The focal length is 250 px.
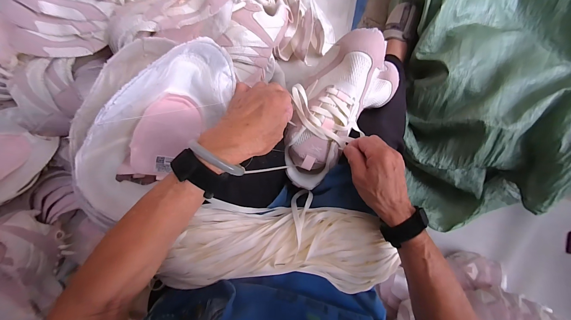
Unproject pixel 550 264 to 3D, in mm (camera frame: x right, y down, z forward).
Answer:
(952, 378, 907)

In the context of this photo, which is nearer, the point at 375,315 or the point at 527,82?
the point at 375,315

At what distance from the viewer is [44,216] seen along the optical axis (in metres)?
0.567

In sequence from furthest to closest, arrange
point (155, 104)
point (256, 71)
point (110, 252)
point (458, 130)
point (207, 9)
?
point (458, 130), point (256, 71), point (207, 9), point (155, 104), point (110, 252)

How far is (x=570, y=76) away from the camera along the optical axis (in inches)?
23.72

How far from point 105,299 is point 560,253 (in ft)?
4.431

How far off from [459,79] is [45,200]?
39.94 inches

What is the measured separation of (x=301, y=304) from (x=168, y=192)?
0.697 feet

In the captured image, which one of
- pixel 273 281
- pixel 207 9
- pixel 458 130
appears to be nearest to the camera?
pixel 273 281

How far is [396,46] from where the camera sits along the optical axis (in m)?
0.662

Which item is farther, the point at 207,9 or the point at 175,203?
the point at 207,9

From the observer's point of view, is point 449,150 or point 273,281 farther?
point 449,150

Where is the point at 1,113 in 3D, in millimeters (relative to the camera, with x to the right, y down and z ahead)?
(-564, -93, 502)

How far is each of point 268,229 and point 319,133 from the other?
162 millimetres

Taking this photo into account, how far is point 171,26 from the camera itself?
410 millimetres

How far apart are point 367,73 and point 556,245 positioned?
1100 millimetres

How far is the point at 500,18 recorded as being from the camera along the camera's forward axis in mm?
657

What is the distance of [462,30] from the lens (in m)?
0.633

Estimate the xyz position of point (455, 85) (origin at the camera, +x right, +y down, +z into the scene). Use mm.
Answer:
(413, -181, 614)

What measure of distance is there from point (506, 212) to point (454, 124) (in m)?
0.456

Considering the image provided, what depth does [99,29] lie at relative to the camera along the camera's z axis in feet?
1.472

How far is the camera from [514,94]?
59.7 centimetres

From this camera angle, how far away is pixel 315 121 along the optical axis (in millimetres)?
359
